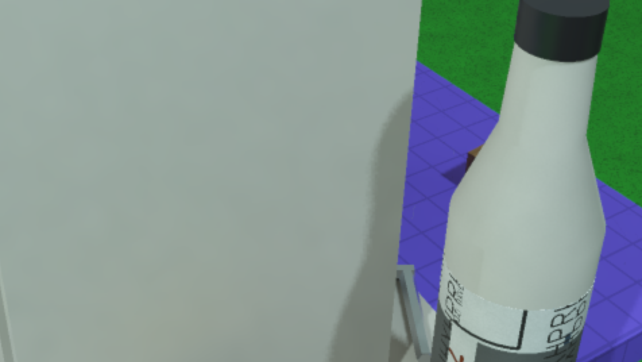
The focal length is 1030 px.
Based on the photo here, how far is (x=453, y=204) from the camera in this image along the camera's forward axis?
1.326ft

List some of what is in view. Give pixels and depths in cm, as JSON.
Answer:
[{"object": "hex key", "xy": [414, 312], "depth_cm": 54.9}, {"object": "bottle", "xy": [521, 247], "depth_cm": 38.1}]

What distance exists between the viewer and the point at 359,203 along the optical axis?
43.7cm

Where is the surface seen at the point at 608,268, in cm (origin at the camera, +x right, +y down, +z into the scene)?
(16.5, 5.0, 59.8)

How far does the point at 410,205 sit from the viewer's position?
0.64 metres

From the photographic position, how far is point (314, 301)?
0.46 m

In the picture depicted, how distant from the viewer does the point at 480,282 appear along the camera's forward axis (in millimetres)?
397

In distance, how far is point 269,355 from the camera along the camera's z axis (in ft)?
1.51

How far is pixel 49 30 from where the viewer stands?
32.3cm

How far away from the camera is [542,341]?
0.41 m
